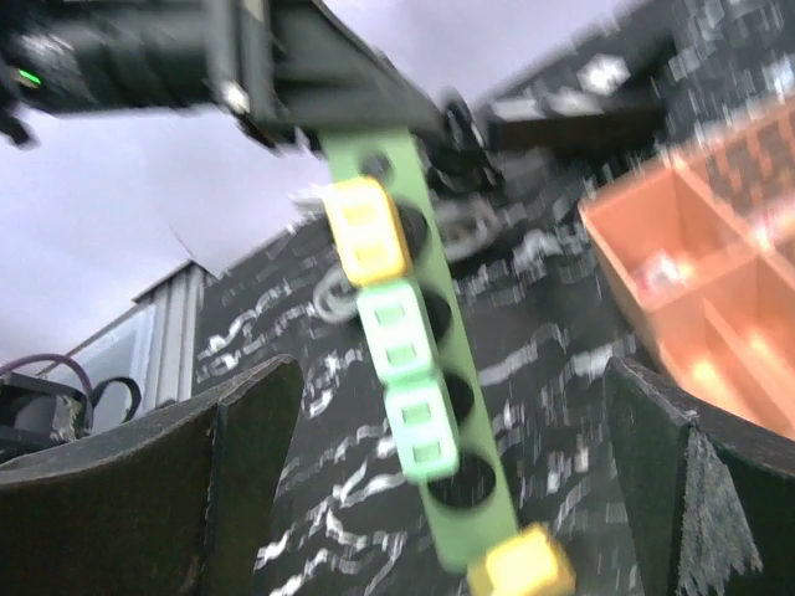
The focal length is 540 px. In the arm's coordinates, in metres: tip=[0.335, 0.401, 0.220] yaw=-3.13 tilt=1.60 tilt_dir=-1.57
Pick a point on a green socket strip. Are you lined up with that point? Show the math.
Green socket strip: at (373, 154)
Spot straight below the gripper: (619, 560)
Error right in the image ~ -0.049 m
Error up in the image ~ 0.146 m
Image right, in the arm's axes = (cos(yaw), sin(yaw)) = (cos(-3.13), sin(-3.13)) = (-1.000, -0.012)
Image up, in the arm's axes = (-sin(yaw), cos(yaw)) = (0.012, -1.000)
Move = error right * image right + error up * image up = -0.049 * (-1.000, -0.012) + 0.146 * (0.012, -1.000) = (0.051, -0.145) m
Target = tip + move = (0.335, 0.401) + (0.051, -0.145) = (0.386, 0.256) m
Length of the move = sqrt(0.051**2 + (-0.145)**2) = 0.154 m
Lined up (within 0.02 m)? 0.154 >= 0.02, so no
